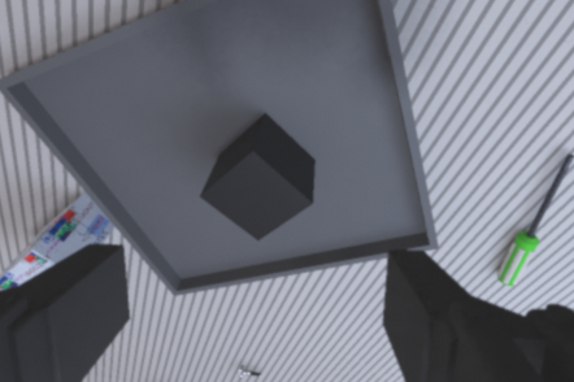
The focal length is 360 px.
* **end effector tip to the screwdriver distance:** 260 mm.
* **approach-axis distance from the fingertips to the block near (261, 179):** 116 mm.
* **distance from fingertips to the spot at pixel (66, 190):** 270 mm.
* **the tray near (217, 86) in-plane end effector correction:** Left by 40 mm, then up by 59 mm.
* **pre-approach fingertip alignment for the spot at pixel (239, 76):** Left by 25 mm, then up by 65 mm.
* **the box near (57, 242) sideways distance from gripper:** Left by 163 mm.
